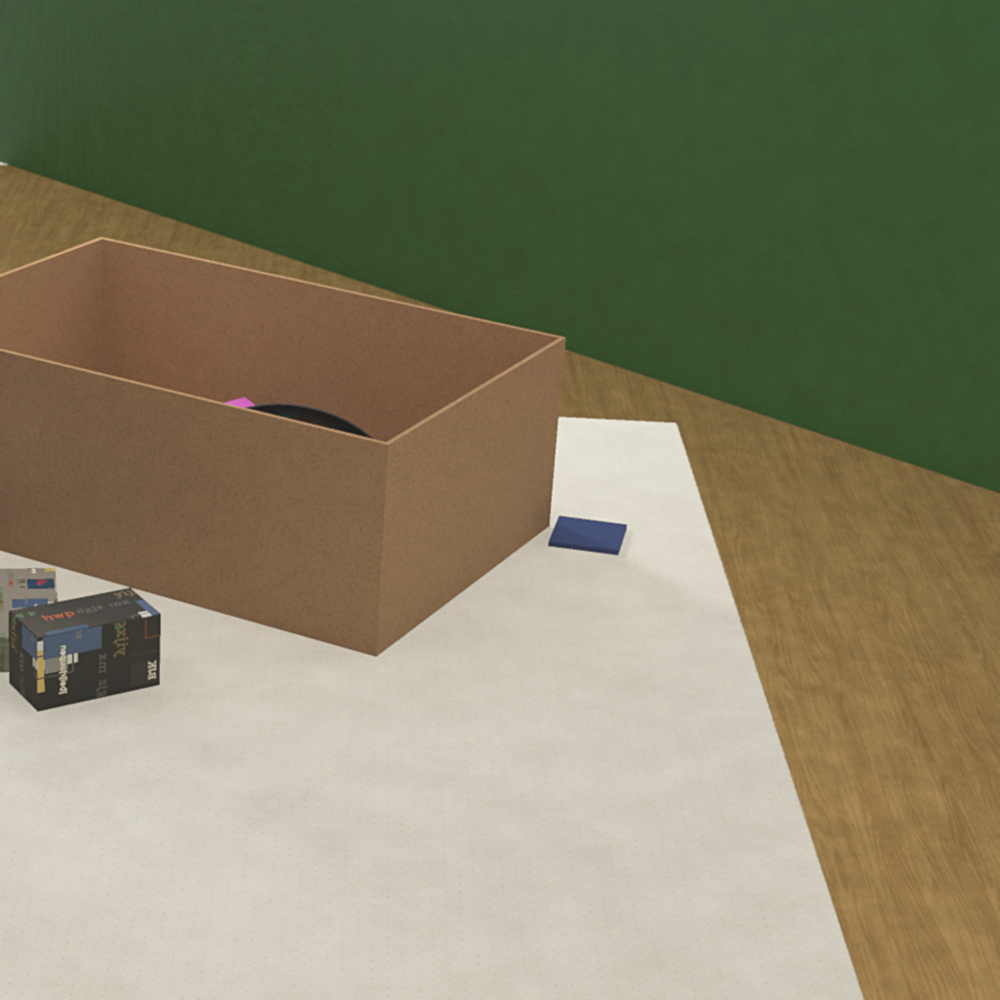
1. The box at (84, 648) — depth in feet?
7.1
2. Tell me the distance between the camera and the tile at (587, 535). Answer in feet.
8.5
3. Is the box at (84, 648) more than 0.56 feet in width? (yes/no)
no
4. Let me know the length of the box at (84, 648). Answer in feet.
0.5
